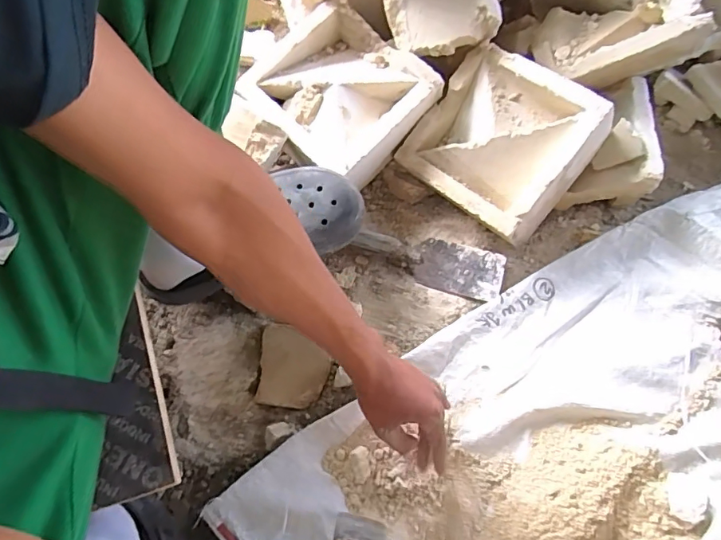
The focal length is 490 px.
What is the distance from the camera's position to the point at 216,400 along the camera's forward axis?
0.610 metres

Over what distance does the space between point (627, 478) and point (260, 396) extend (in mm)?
432

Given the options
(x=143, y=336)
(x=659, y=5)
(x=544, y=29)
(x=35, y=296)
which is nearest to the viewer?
(x=35, y=296)

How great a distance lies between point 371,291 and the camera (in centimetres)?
64.5

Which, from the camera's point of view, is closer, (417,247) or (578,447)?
(578,447)

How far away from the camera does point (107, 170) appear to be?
270 mm

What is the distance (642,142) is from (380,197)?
354 mm

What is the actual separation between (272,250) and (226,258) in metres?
0.032

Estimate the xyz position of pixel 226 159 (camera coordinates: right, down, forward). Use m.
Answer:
(-0.085, -0.070, 0.311)

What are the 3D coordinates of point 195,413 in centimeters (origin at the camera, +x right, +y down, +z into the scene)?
(-20.2, 17.6, 60.3)

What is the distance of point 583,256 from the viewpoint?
66.4 cm

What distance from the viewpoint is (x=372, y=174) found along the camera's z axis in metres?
0.697

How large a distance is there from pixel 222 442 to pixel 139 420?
139 mm

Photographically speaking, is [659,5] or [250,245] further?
[659,5]

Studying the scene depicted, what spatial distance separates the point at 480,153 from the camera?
2.129 feet

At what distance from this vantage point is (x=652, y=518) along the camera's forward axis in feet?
1.796

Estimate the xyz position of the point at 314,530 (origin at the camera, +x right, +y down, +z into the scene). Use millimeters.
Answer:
(-50, 286, 540)

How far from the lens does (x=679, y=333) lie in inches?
24.70

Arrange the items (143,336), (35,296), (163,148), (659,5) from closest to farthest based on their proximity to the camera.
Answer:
(163,148) < (35,296) < (143,336) < (659,5)

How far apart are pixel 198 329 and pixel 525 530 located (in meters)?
0.453

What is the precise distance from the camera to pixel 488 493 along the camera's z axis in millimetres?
564

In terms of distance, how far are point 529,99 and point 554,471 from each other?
0.460m
